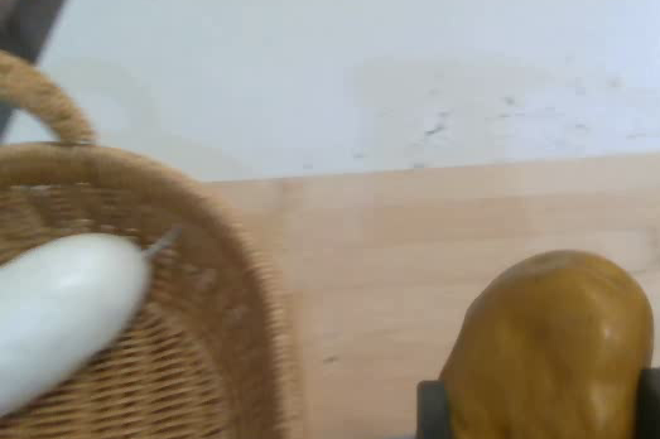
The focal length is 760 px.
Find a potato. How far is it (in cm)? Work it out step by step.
Pixel: (549, 390)
Edge pixels: (445, 385), (636, 398)
Apparent span = sqrt((636 - 445)**2 + (398 - 385)**2) = 191 px
Actual span ~ 4.4 cm
Depth = focal length * actual span / apparent span = 760 * 4.4 / 191 = 17.5 cm
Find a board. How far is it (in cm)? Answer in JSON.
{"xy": [404, 290], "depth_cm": 37.6}
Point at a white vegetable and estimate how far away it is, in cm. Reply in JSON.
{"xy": [63, 314], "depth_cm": 33.9}
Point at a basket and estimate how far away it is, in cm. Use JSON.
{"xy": [153, 416], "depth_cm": 35.6}
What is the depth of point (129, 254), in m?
0.364
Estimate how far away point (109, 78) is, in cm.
44.4
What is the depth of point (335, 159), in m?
0.412
